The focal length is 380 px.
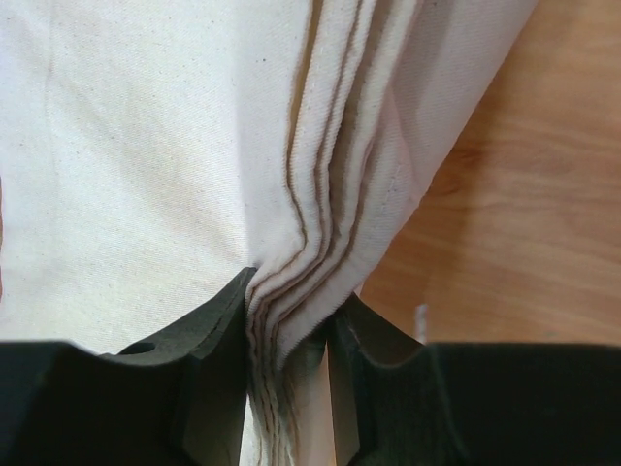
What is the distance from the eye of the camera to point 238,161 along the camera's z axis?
0.135 metres

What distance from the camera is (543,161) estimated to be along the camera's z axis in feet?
0.446

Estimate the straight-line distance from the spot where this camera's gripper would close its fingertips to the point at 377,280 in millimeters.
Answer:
45

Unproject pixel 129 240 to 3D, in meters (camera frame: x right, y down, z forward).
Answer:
(-0.078, 0.004, 0.164)

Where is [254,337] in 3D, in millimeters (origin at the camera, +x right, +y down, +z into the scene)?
(-16, 32, 113)

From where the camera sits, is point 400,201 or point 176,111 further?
point 176,111

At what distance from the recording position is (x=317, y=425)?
0.133 metres

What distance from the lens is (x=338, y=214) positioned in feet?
0.349

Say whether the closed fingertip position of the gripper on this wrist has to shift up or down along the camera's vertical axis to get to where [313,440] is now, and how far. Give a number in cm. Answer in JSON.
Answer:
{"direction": "down", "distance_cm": 5.6}

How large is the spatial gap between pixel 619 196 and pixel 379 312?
10.1cm

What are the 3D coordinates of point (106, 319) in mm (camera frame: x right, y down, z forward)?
(-97, 43, 179)

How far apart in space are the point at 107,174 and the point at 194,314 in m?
0.095

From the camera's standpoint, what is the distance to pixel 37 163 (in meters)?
0.171

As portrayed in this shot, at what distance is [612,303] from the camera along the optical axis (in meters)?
0.139

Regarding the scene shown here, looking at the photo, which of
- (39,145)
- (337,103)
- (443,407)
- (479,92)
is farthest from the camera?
(39,145)

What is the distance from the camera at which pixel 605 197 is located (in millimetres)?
132

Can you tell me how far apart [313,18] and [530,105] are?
3.45 inches

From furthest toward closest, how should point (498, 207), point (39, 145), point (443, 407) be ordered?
point (39, 145)
point (498, 207)
point (443, 407)

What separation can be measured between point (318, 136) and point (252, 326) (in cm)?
5.8

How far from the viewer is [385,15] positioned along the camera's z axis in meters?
0.089

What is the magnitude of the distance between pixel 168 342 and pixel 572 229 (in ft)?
0.467

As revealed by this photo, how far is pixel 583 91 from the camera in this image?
127mm

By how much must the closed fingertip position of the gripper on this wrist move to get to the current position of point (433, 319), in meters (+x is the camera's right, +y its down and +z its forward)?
(0.062, 0.020, 0.018)

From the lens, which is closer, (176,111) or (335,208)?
(335,208)

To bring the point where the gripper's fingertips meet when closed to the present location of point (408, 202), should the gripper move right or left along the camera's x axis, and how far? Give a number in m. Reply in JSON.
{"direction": "right", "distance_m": 0.034}

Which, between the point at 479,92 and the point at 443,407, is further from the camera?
the point at 479,92

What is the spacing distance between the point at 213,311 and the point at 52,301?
13.4 cm
